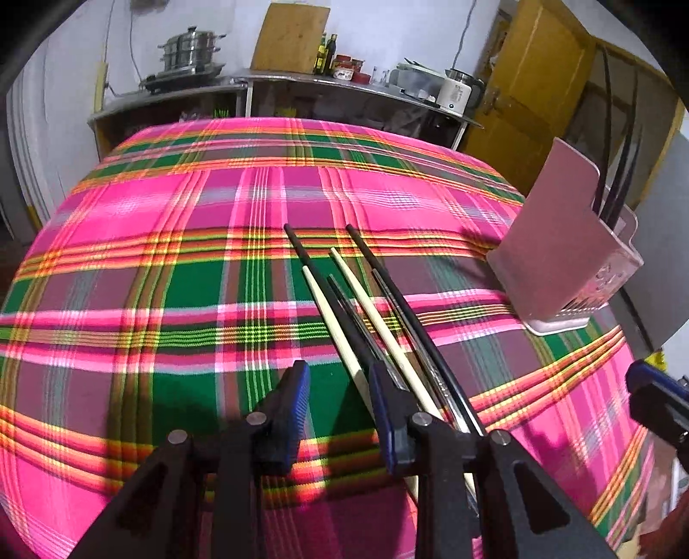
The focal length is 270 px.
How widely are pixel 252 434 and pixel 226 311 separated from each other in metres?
0.084

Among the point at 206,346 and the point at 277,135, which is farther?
the point at 277,135

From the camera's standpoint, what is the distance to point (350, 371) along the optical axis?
0.132m

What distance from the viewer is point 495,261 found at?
221 millimetres

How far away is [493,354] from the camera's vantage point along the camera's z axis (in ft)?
0.515

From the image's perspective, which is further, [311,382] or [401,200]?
[401,200]

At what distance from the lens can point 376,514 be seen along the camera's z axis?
0.297 feet

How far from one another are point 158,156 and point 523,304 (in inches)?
16.94

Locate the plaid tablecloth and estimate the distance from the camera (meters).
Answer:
(172,258), 0.150 meters

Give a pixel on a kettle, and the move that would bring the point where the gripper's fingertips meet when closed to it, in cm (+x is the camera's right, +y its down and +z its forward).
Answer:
(457, 90), offset (53.2, -100.4, 71.2)

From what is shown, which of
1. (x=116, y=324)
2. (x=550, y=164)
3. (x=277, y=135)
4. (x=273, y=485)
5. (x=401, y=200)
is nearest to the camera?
(x=273, y=485)

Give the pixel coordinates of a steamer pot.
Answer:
(190, 47)

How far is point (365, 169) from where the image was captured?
279 mm

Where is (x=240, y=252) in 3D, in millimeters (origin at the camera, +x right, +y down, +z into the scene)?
(-68, -32, 166)

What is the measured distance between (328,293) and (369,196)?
13.1 centimetres

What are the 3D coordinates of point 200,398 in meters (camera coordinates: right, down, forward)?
(-0.067, 0.046, 0.107)

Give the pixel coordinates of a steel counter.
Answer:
(287,75)

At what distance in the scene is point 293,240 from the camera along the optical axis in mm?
182

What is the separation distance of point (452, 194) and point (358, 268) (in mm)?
209

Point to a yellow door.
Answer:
(530, 86)

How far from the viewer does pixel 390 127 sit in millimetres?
1266

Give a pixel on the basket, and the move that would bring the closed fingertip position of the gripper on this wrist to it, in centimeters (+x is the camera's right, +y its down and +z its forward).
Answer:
(556,258), offset (16.6, -6.7, 2.2)

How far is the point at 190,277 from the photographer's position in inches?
5.71
